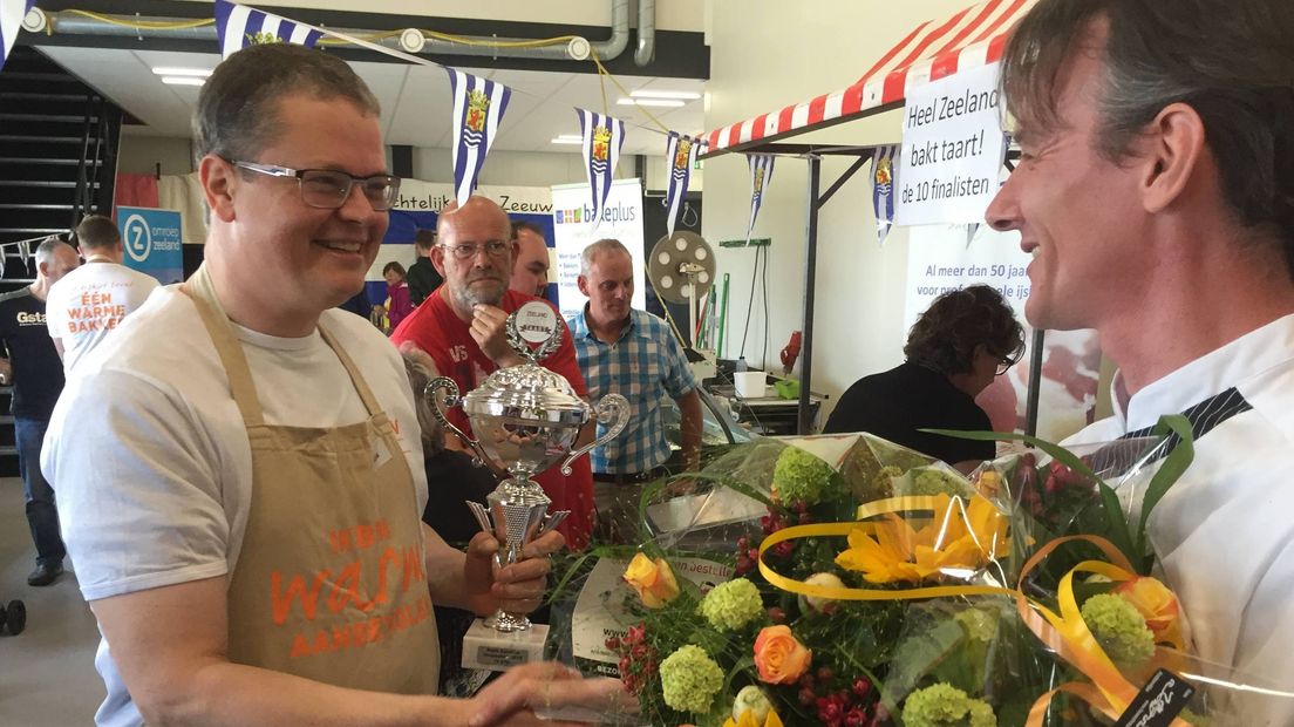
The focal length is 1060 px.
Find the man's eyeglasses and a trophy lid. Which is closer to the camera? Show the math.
Man's eyeglasses: pixel (333, 185), depth: about 98.3 cm
Trophy lid: pixel (524, 392), depth: about 112.6 cm
Compare the depths: 98.3 < 112.6
Closer to the camera: man's eyeglasses
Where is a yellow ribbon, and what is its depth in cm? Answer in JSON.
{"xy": [865, 591], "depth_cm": 68.3}
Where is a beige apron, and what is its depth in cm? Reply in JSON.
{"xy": [327, 543], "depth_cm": 96.5}
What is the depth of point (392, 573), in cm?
102.2
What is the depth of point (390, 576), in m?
1.02
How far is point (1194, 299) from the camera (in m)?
0.75
